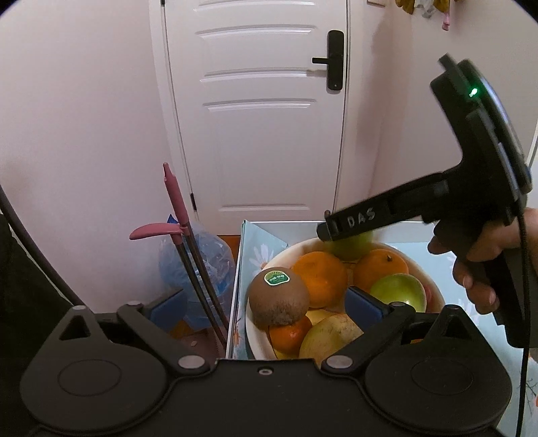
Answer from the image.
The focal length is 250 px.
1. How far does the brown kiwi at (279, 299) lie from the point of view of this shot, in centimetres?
18.7 cm
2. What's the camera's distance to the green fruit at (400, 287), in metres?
0.179 m
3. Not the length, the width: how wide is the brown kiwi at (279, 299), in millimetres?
49 mm
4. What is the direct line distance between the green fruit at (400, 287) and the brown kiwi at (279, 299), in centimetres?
10.0 cm
